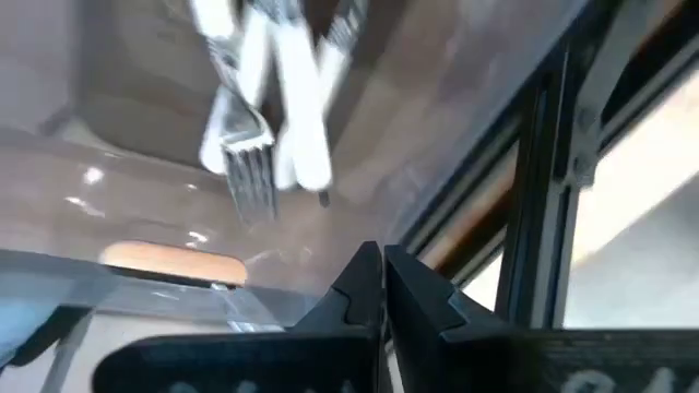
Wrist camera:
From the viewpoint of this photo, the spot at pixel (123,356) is 3 cm away.
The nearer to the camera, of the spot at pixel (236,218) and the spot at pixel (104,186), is the spot at pixel (104,186).
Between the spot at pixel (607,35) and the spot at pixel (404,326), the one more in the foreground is the spot at pixel (404,326).
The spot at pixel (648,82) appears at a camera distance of 18 cm.
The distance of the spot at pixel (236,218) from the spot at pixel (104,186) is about 7 cm.
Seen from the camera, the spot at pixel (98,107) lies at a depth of 16 cm.
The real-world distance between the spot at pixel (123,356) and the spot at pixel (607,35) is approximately 19 cm.
